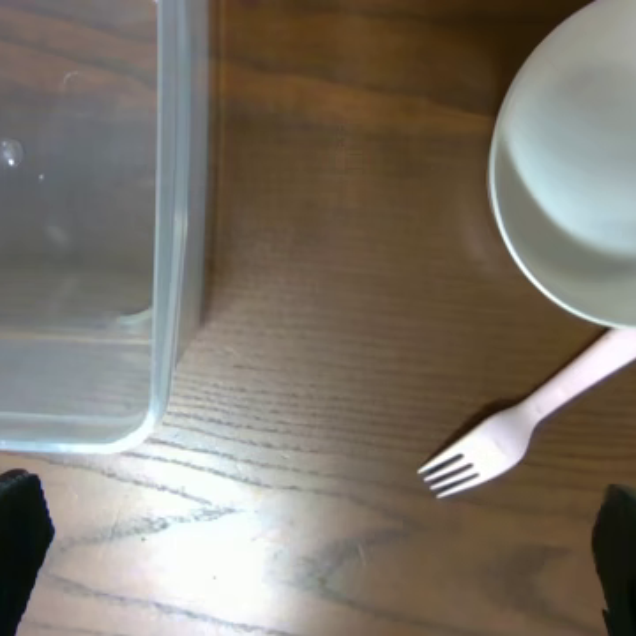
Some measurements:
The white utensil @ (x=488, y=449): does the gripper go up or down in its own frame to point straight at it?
It's down in the gripper's frame.
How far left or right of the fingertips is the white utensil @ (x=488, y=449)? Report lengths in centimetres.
About 7.9 cm right.
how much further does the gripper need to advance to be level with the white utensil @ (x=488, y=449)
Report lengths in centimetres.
14.0 cm along the approach axis.
